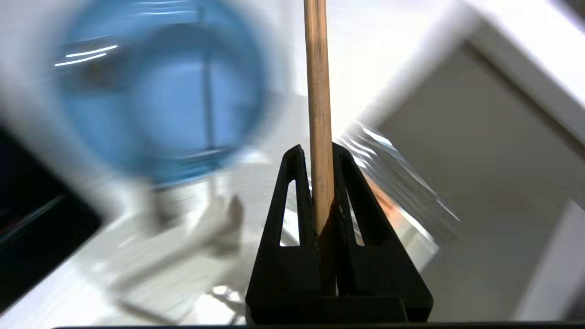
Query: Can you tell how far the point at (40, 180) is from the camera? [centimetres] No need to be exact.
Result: Roughly 26 centimetres.
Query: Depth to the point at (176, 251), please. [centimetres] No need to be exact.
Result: Around 26 centimetres.
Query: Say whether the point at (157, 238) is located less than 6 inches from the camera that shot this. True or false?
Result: false
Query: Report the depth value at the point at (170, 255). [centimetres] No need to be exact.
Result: About 26 centimetres.
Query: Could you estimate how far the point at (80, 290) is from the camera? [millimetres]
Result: I'd estimate 243 millimetres.
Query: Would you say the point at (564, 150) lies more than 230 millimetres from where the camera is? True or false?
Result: true
